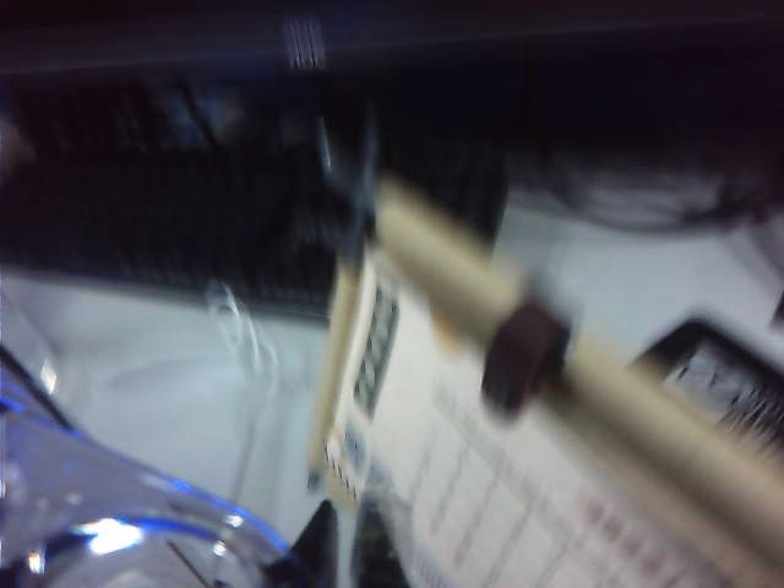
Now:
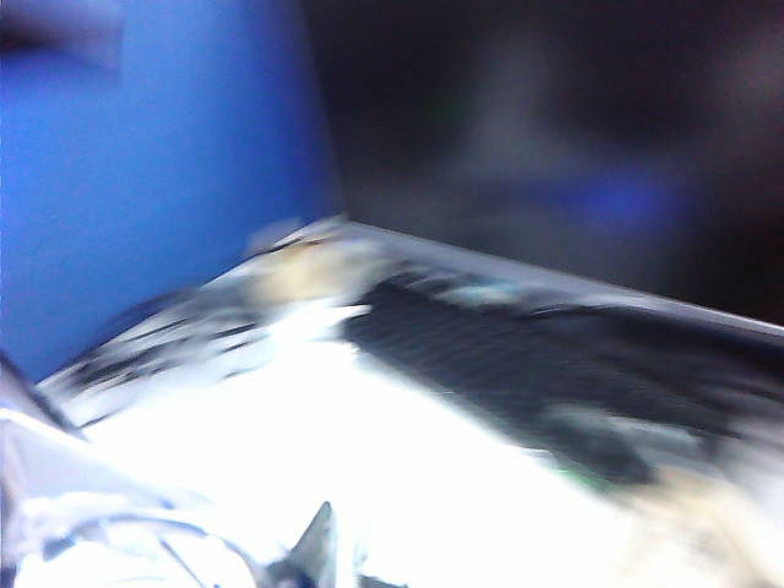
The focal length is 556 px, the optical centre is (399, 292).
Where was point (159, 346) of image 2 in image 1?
out of view
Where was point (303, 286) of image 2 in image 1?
out of view
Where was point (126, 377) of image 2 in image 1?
out of view
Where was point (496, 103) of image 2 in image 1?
out of view
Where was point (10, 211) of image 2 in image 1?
out of view
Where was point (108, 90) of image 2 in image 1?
out of view
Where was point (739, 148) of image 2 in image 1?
out of view
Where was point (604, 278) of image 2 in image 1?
[298, 24]
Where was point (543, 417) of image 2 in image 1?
[282, 246]
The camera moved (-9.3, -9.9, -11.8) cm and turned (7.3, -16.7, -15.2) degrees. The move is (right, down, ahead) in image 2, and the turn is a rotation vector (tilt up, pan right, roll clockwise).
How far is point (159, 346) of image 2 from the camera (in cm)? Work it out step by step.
Match in image 1: out of view, so can't triangulate
Estimated depth ≈ 70.0 cm
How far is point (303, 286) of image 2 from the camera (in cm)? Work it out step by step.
Match in image 1: out of view, so can't triangulate
Estimated depth ≈ 74.0 cm
